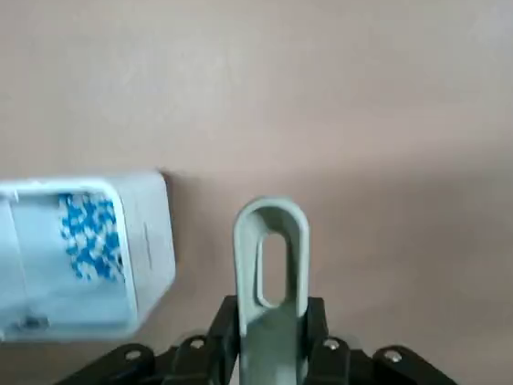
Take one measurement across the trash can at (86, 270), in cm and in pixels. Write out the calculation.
True size: about 15.2 cm
Edge pixels: (84, 177), (89, 340)
Size in the image = sqrt((89 - 84)^2 + (340 - 177)^2) = 163 px
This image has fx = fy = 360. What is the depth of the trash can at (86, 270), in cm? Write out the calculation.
Depth = focal length * true size / size in the image = 360 * 15.2 / 163 = 33.6 cm
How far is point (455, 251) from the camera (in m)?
0.430
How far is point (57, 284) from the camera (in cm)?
40.9
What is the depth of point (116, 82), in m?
0.399
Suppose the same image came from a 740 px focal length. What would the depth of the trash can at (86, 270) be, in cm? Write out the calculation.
Depth = focal length * true size / size in the image = 740 * 15.2 / 163 = 69.0 cm
